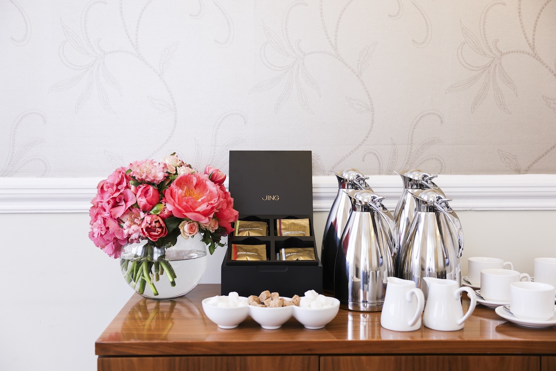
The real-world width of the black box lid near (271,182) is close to 20 cm.
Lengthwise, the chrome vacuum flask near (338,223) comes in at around 28 cm.
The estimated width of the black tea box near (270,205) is 20 cm.
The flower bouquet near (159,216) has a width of 30 cm.
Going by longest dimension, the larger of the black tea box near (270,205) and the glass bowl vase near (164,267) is the black tea box.
